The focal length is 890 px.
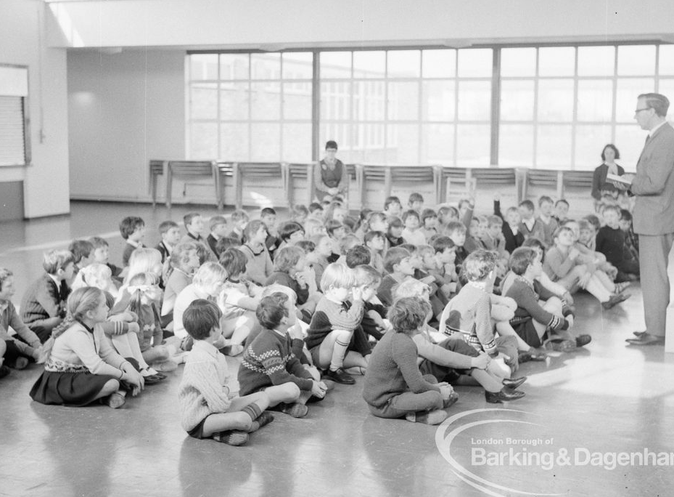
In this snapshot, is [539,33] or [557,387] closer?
[557,387]

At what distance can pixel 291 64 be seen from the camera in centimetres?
1633

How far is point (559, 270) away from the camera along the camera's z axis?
7579 millimetres

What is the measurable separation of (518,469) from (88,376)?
228 centimetres

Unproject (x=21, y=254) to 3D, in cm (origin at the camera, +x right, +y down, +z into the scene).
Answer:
(-358, 7, 1013)

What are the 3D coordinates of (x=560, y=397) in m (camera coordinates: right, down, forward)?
(1.23, 0.82, 4.94)

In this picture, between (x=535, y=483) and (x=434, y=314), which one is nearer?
(x=535, y=483)

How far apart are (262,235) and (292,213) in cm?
271

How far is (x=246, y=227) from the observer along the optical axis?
732cm

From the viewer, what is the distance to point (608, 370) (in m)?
5.54

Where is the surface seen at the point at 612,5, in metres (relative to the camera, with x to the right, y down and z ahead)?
(3.76, -3.31, 12.19)

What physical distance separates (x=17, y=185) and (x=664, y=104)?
10.6 metres

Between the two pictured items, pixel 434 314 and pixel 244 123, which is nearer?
pixel 434 314

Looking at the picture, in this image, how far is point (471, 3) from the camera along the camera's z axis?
12.9 m

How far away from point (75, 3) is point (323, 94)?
177 inches

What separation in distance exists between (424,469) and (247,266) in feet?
10.9

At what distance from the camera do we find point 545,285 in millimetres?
6719

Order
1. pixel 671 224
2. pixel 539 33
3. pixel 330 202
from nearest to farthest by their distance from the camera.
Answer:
pixel 671 224 < pixel 330 202 < pixel 539 33

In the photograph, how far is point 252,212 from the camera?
51.1ft

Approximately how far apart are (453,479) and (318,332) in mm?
1780

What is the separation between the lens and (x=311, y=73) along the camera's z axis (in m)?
16.2

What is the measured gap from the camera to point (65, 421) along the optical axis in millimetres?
4495

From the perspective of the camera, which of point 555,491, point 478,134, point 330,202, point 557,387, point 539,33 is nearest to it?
point 555,491
